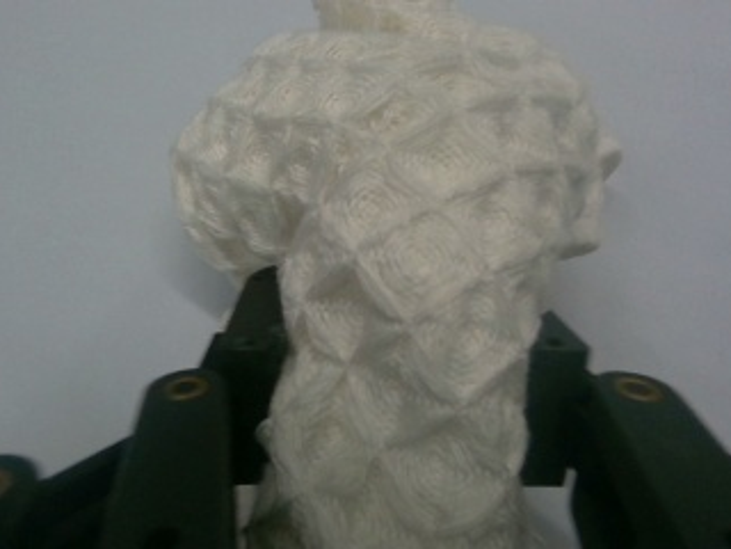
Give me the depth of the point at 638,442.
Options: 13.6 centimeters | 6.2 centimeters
6.2 centimeters
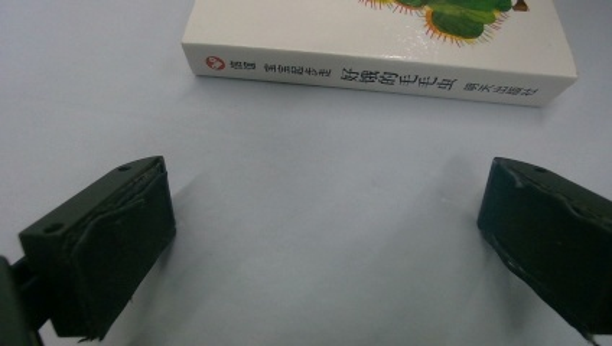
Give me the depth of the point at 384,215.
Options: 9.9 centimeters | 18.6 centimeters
9.9 centimeters
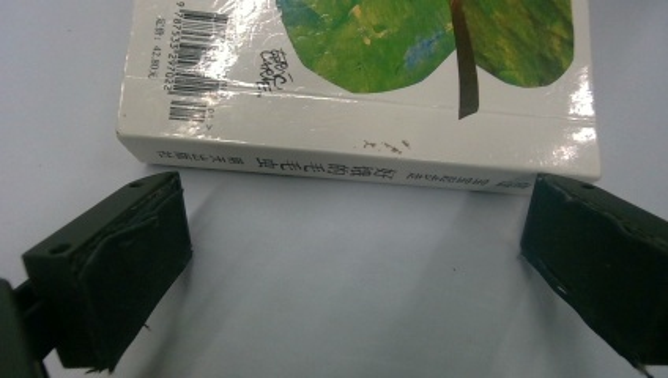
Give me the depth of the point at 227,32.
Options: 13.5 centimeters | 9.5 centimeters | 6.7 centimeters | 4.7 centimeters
9.5 centimeters
